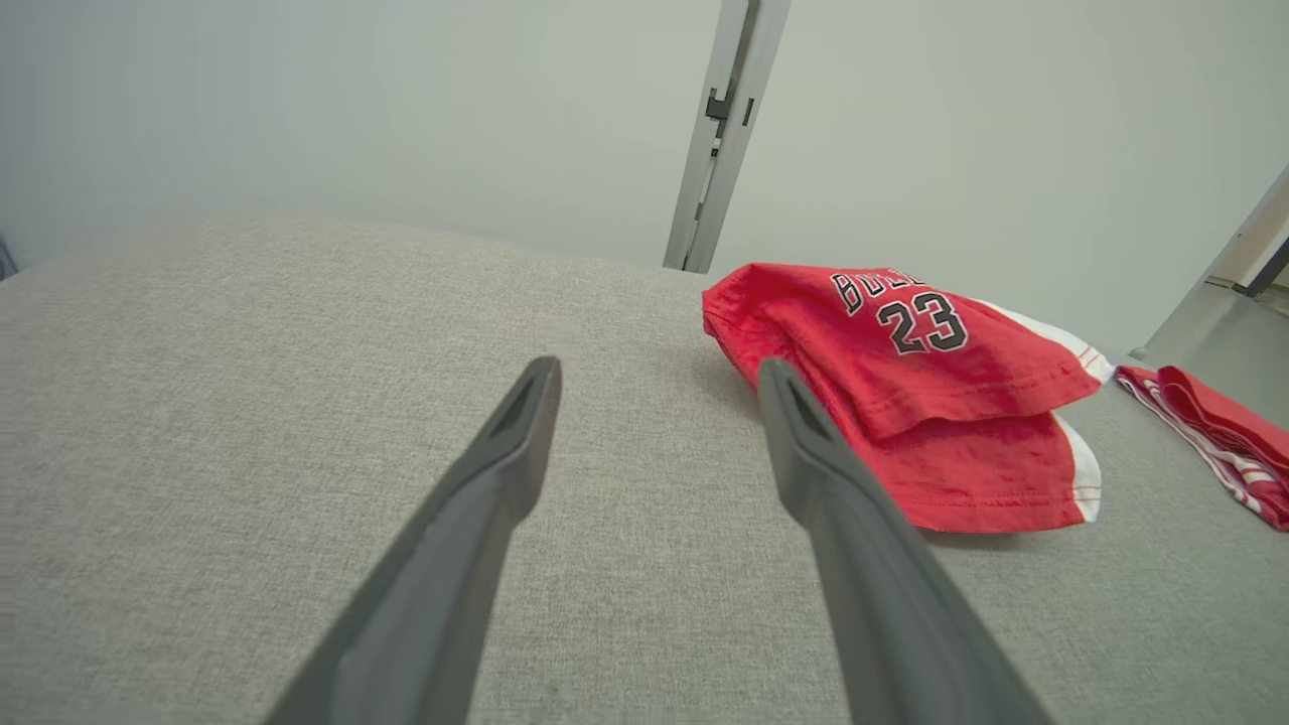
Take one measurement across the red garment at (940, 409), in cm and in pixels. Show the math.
Real span ≈ 20.7 cm
Edge pixels: (704, 327), (1096, 464)
Span in pixels = sqrt((1096 - 704)^2 + (464 - 327)^2) = 415 px
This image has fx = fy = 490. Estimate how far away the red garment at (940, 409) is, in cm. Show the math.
Distance from the camera = focal length * real span / span in pixels = 490 * 20.7 / 415 = 24.4 cm
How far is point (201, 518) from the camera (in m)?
0.180
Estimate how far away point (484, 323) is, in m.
0.313
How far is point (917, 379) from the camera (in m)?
0.241
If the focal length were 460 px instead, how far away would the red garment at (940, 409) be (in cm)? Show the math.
Distance from the camera = focal length * real span / span in pixels = 460 * 20.7 / 415 = 22.9 cm
